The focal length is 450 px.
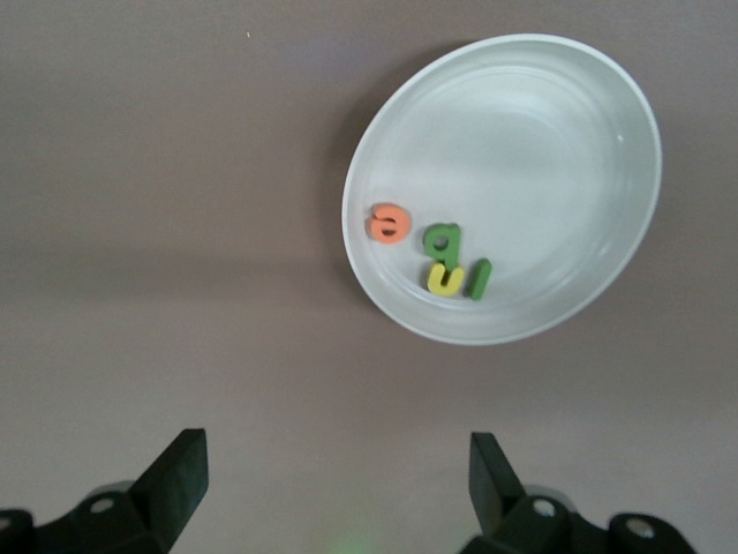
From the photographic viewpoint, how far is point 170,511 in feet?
0.400

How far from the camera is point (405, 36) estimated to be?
0.806 ft

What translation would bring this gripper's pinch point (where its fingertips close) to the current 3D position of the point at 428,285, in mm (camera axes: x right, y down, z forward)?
(50, -55, 151)

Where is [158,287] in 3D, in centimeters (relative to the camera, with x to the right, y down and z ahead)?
(-14.8, 0.6, 30.9)

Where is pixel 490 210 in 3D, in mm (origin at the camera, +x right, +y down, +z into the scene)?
(79, -46, 298)

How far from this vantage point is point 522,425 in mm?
406

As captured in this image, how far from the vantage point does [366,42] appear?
0.246 metres

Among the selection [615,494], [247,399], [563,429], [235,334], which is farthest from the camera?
[615,494]

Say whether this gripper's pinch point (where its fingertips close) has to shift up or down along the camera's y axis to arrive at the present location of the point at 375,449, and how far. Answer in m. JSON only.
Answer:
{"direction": "down", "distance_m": 0.096}

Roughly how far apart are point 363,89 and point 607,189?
0.171m

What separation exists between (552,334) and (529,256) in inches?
3.13

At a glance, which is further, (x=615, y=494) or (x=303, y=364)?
(x=615, y=494)

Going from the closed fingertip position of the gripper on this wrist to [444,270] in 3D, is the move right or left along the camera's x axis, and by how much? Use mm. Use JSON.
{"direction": "right", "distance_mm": 62}

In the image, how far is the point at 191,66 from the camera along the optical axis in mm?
244

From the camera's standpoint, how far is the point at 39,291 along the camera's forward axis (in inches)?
11.88

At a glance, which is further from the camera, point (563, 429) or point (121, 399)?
point (563, 429)

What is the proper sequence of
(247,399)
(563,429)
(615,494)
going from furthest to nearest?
1. (615,494)
2. (563,429)
3. (247,399)

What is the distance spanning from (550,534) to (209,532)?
1.480 feet

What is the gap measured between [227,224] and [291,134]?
73 millimetres

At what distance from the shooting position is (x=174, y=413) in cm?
36.6

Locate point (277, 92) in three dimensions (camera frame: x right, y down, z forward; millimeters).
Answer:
(-54, -106, 255)

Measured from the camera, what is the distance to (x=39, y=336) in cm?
31.9

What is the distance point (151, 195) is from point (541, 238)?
0.259 metres

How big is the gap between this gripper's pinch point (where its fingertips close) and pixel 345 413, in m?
0.225

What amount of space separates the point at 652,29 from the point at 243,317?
31.6 cm

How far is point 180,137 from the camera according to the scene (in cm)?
26.2

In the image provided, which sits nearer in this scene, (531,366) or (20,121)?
(20,121)
